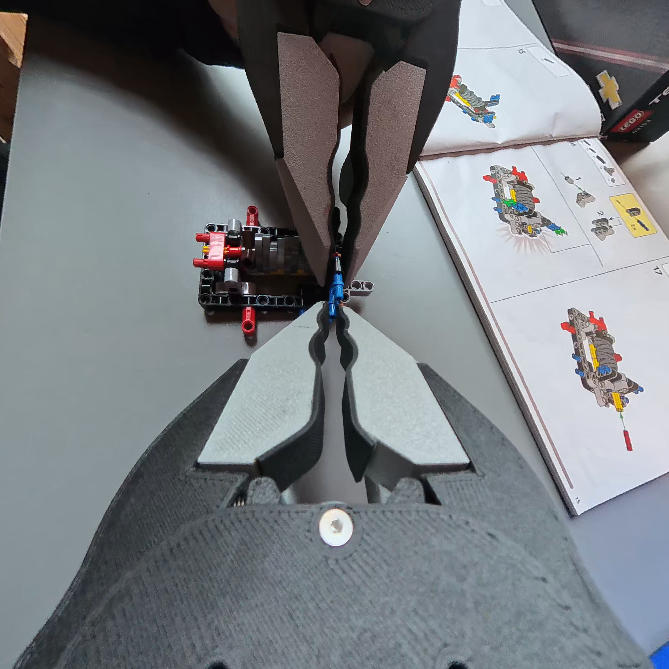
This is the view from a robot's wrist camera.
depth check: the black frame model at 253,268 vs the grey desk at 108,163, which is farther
the grey desk
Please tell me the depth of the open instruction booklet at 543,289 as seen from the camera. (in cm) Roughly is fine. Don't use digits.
twenty centimetres
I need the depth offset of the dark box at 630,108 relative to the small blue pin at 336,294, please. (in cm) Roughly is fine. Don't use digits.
nine centimetres
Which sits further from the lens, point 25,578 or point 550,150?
point 550,150
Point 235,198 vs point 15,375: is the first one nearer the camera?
no
